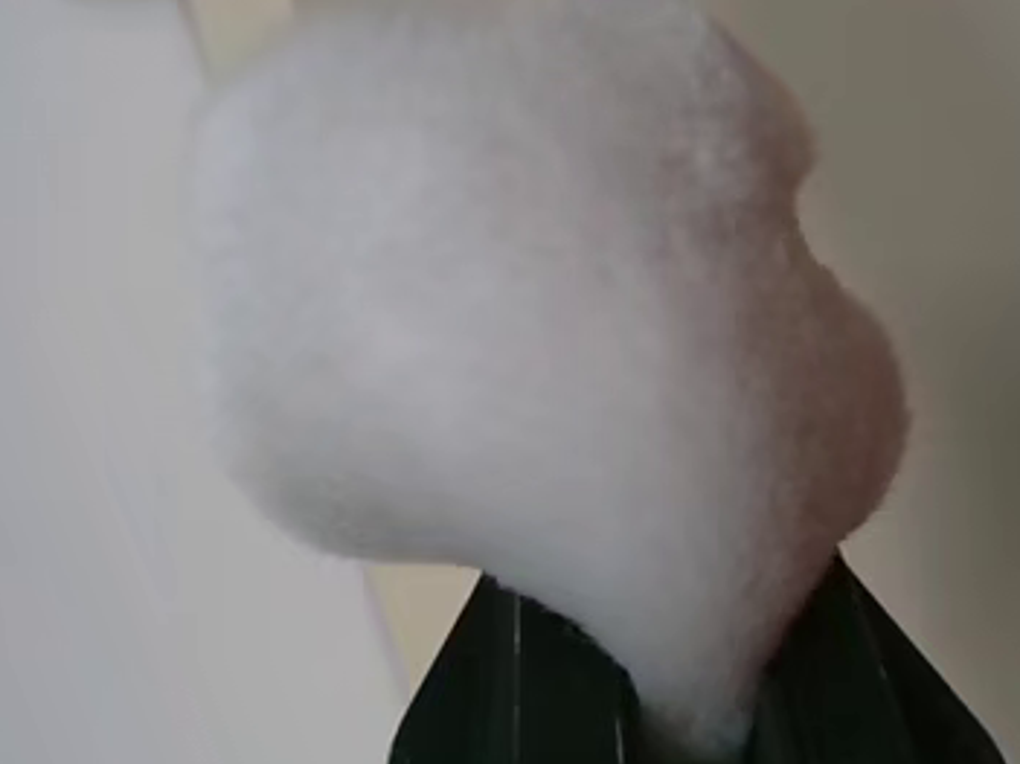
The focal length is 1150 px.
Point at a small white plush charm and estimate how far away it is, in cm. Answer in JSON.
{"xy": [539, 341], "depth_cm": 6.2}
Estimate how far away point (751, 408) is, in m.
0.064
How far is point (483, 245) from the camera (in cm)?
6.2
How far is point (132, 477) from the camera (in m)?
0.460
